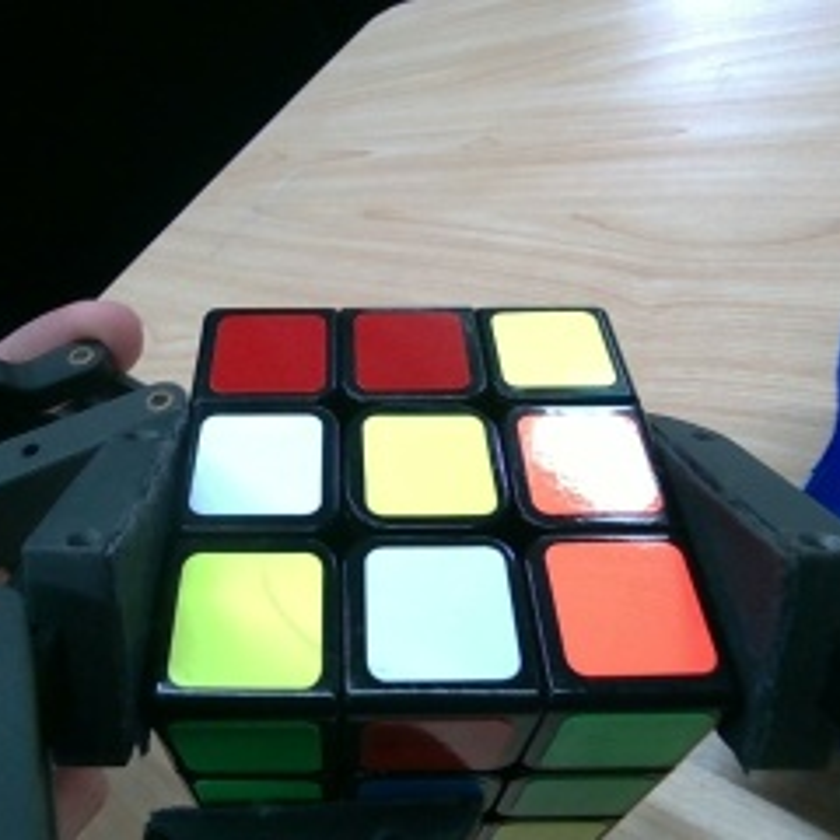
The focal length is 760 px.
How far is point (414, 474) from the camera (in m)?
0.09
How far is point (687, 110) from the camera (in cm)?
33.0
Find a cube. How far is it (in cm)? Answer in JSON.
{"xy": [421, 509], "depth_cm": 8.6}
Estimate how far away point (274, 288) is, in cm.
38.5
